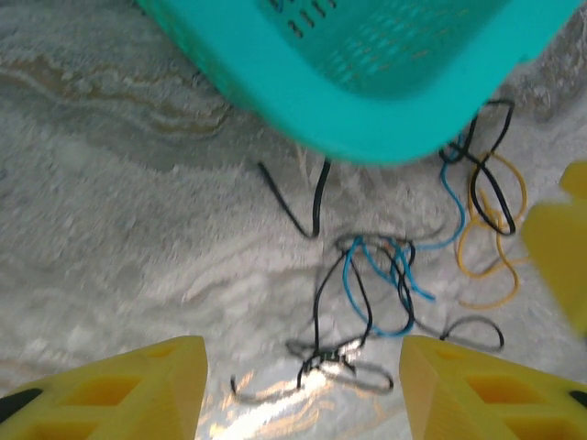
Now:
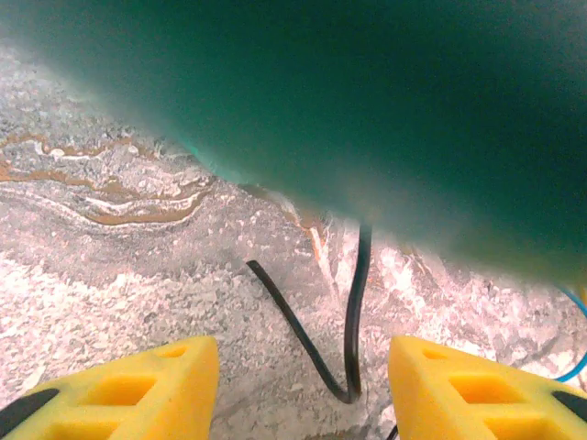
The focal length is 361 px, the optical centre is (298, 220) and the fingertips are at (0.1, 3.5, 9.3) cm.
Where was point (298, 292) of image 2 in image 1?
[285, 184]
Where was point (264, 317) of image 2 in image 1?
[264, 198]
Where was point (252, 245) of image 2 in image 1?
[257, 152]
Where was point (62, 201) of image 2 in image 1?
[135, 115]
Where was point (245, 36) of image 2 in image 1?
out of view
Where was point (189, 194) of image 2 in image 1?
[216, 116]
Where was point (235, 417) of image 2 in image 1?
[245, 253]
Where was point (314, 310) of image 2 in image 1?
[294, 196]
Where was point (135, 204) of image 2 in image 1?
[182, 120]
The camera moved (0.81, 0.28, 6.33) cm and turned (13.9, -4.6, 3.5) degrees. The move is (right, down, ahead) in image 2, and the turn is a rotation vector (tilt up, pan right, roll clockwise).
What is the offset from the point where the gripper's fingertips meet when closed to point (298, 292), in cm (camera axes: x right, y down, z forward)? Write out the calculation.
Match in image 1: (285, 184)
Lens distortion: small
Without the rotation = (285, 184) rotated by (-13.9, 4.6, -3.5) degrees = (315, 272)
Disparity in y = 272 − 292 = -20 px
Pixels from centre = 272 − 220 = 52 px
Depth = (focal length × move down − pixels from centre × move ahead) ÷ disparity = (361 × 0.28 − 52 × 6.33) ÷ (-20) = (101.08 − 329.16) ÷ (-20) = -228.08 ÷ (-20) = 11.4 cm
Right of the camera = (x − centre x) × depth ÷ focal length = (298 − 298) × 11.4 ÷ 361 = 0.0 cm
Down from the camera = (y − centre y) × depth ÷ focal length = (292 − 220) × 11.4 ÷ 361 = 2.3 cm
Offset = (right, down, depth) − fingertips = (0.0, 2.3, 11.4) − (0.1, 3.5, 9.3) = (-0.1, -1.2, 2.1) cm
Between the fingers? no
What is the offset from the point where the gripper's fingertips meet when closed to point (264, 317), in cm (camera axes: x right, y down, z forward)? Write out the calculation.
Match in image 1: (264, 198)
Lens distortion: small
Without the rotation = (264, 198) rotated by (-13.9, 4.6, -3.5) degrees = (294, 287)
Disparity in x = 294 − 264 = 30 px
Pixels from centre = 294 − 298 = -4 px
Depth = (focal length × move right − pixels from centre × move ahead) ÷ disparity = (361 × 0.81 − (-4) × 6.33) ÷ 30 = (292.41 − (-25.32)) ÷ 30 = 317.73 ÷ 30 = 10.6 cm
Right of the camera = (x − centre x) × depth ÷ focal length = (264 − 298) × 10.6 ÷ 361 = -1.0 cm
Down from the camera = (y − centre y) × depth ÷ focal length = (317 − 220) × 10.6 ÷ 361 = 2.8 cm
Offset = (right, down, depth) − fingertips = (-1.0, 2.8, 10.6) − (0.1, 3.5, 9.3) = (-1.1, -0.7, 1.3) cm
Between the fingers? maybe
